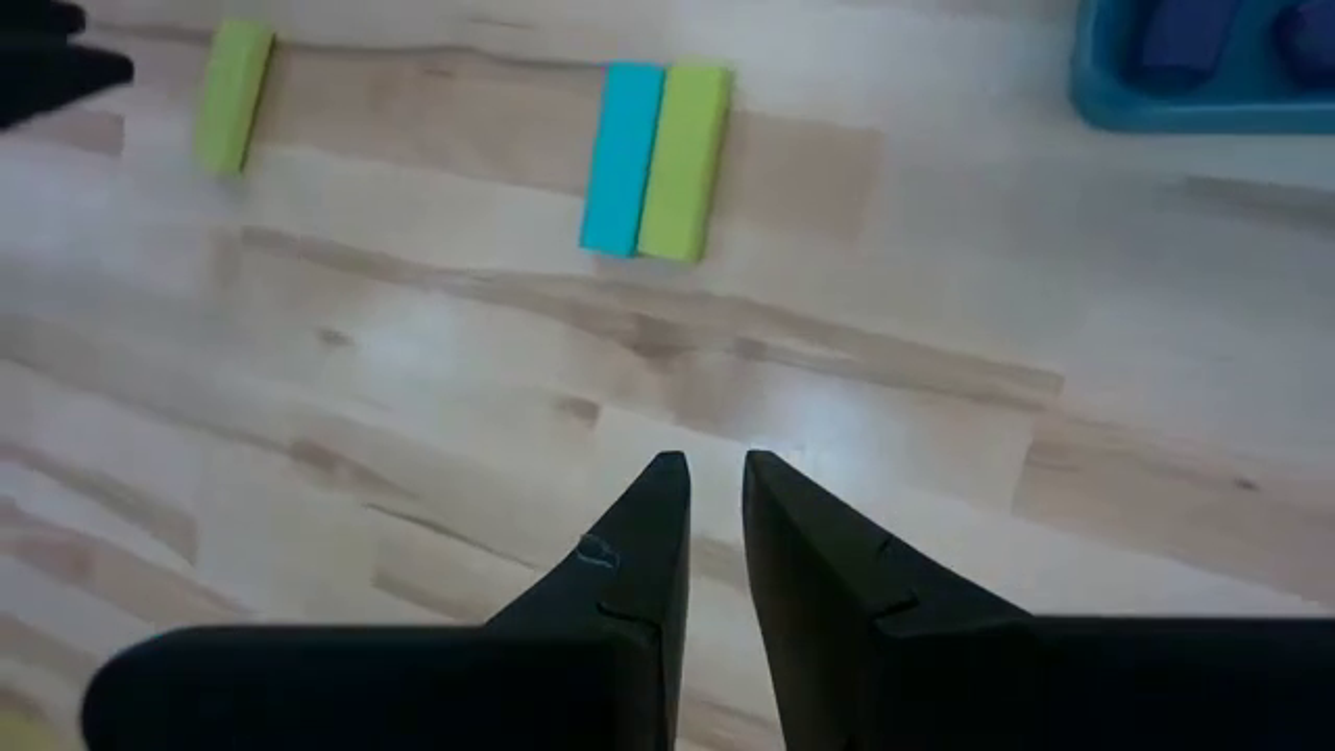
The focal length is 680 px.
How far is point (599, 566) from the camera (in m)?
0.068
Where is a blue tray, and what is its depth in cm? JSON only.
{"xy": [1263, 107], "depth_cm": 20.3}
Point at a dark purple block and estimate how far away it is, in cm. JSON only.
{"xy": [1183, 42], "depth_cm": 21.0}
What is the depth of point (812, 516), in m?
0.082
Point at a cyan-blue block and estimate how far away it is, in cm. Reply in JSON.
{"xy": [633, 90], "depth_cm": 27.1}
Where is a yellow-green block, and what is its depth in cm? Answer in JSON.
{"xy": [697, 90], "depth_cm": 26.3}
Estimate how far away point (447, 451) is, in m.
0.337
